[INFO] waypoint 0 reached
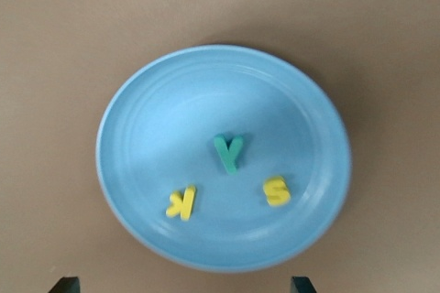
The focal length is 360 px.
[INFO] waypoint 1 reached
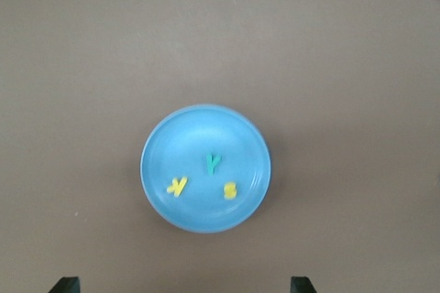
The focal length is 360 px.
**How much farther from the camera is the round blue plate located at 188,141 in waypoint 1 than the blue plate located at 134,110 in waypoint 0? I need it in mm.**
273 mm

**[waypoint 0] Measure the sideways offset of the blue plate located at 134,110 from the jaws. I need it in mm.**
49 mm left

